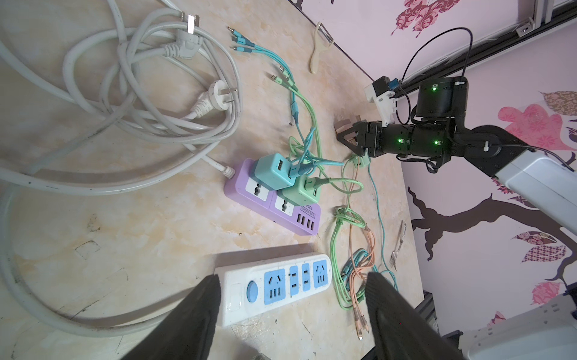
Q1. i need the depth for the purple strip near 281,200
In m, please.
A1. Looks like 0.29 meters.

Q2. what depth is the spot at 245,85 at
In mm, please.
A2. The camera is 323 millimeters from the spot at 245,85.

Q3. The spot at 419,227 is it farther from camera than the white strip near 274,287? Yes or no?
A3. yes

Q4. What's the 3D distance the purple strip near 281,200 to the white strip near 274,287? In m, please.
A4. Best guess: 0.10 meters.

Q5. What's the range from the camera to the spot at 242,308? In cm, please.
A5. The depth is 22 centimeters.

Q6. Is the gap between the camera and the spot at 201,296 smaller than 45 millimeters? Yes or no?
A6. no

